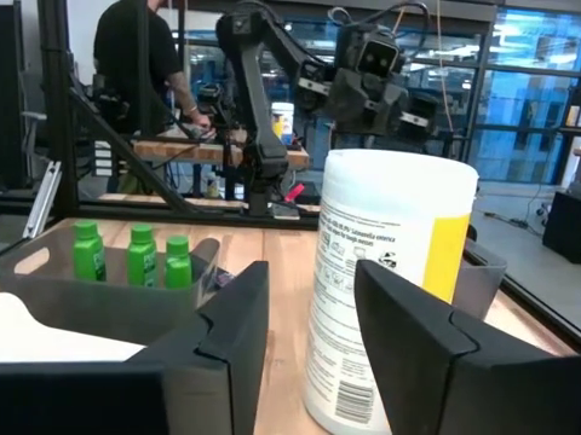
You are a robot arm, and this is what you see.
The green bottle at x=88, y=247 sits 38.4 cm from the gripper's fingertips.
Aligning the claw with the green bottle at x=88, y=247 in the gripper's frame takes 22.0 cm left and 12.5 cm down.
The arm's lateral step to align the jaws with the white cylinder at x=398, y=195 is 6.0 cm right.
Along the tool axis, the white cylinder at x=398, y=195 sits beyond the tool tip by 13.5 cm.
